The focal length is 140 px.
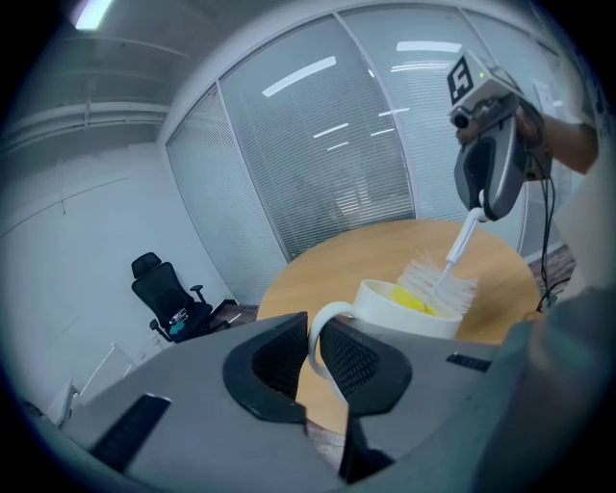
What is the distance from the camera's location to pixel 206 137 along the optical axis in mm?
986

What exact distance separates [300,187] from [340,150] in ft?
1.195

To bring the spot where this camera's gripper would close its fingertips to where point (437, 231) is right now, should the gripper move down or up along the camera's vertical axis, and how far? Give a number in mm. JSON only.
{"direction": "up", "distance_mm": 111}

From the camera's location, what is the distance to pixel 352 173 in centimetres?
86.7

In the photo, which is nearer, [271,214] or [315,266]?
[315,266]

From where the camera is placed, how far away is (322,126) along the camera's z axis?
785 millimetres

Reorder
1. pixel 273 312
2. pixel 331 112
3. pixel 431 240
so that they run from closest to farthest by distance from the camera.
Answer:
pixel 273 312
pixel 431 240
pixel 331 112

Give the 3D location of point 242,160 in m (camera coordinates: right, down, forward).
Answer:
(-0.548, -0.660, 0.993)

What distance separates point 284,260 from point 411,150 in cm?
125.3

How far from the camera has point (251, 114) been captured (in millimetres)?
839

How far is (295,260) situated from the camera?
827 mm

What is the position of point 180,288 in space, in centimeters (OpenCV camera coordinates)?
(-145.9, 49.8, 125.9)

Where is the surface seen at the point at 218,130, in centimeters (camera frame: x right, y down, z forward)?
(-79.5, -97.5, 93.5)

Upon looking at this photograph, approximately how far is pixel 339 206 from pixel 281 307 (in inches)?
29.85

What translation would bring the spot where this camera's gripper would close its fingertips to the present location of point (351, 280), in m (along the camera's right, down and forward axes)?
(0.132, 0.075, 0.378)

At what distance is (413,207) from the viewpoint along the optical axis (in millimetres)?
828

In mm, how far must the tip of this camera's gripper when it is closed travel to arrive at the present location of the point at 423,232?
730

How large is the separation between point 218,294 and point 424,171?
8.463ft

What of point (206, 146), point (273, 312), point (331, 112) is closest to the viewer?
point (273, 312)

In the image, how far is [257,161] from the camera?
0.993 metres

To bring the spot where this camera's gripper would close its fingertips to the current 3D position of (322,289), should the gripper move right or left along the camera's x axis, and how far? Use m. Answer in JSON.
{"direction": "right", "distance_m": 0.032}

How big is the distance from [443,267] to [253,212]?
1259 mm

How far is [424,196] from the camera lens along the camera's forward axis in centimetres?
76.2

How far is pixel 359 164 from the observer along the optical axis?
830 millimetres

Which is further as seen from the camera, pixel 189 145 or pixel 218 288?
pixel 218 288

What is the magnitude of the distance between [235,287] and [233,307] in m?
0.388

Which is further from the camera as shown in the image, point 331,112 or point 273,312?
point 331,112
